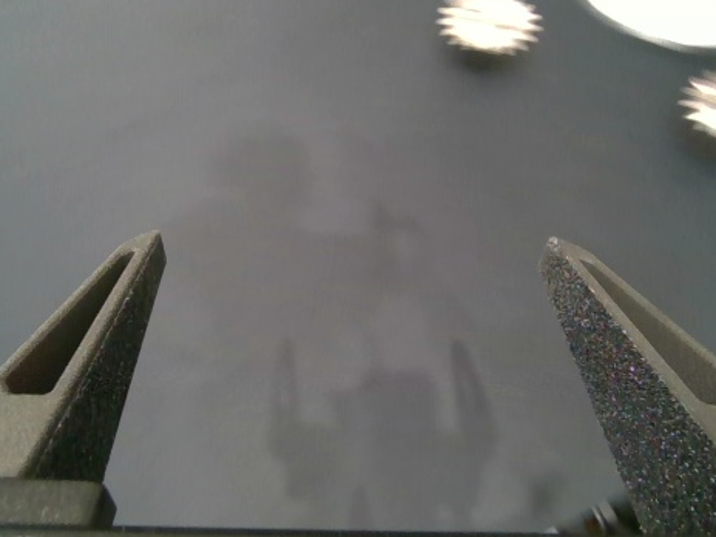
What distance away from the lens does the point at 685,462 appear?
0.264 ft

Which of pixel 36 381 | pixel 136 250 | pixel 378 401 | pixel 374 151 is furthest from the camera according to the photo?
pixel 374 151

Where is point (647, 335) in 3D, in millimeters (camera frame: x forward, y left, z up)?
(99, -54, -13)

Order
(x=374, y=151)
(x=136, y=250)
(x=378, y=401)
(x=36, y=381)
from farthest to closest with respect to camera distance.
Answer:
(x=374, y=151)
(x=378, y=401)
(x=136, y=250)
(x=36, y=381)

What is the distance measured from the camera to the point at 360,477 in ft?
0.972

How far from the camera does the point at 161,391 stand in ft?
1.003

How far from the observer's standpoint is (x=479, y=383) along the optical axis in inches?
11.95

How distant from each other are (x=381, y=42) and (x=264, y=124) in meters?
0.096

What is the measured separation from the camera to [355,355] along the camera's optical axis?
308 millimetres

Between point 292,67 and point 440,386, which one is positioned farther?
point 292,67

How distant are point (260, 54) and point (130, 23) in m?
0.101

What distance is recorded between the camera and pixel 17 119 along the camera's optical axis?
0.335 metres

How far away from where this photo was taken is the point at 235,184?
0.326 m

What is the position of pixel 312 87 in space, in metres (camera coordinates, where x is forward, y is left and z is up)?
(0.335, 0.031, 0.122)

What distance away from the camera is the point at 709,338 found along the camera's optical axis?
0.304m

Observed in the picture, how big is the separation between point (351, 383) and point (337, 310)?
1.76 inches

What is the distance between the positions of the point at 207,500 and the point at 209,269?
0.465 ft

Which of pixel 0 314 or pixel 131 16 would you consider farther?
pixel 131 16

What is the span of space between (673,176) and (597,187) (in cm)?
4.4

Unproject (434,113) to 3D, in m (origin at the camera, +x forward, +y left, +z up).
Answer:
(0.330, -0.049, 0.101)

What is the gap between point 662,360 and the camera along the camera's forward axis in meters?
0.089

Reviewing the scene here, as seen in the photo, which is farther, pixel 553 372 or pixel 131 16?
pixel 131 16

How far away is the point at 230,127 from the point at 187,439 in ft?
0.671
